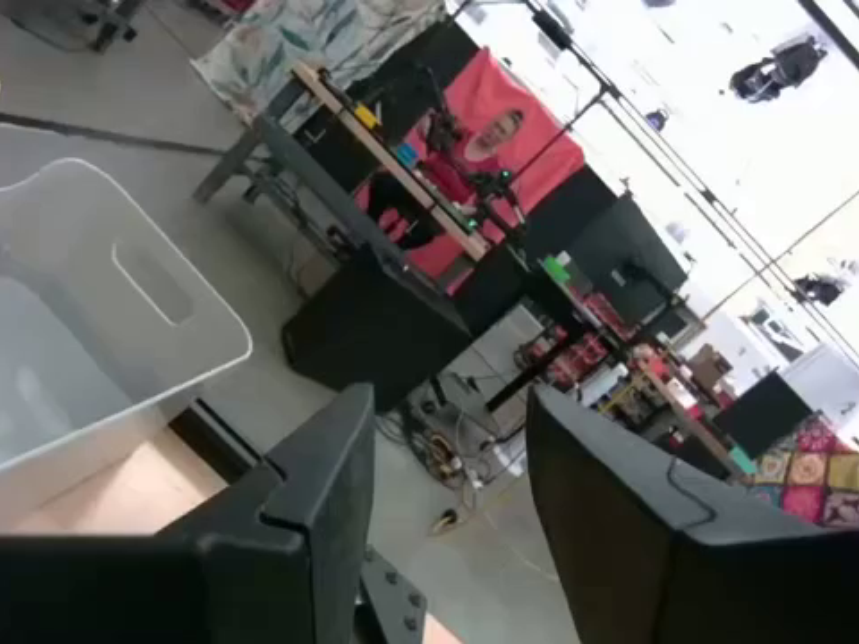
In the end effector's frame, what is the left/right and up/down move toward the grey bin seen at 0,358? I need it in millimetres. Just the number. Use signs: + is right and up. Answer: -198, -55
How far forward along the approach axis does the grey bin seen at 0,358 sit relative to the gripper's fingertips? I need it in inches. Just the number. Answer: 5.7
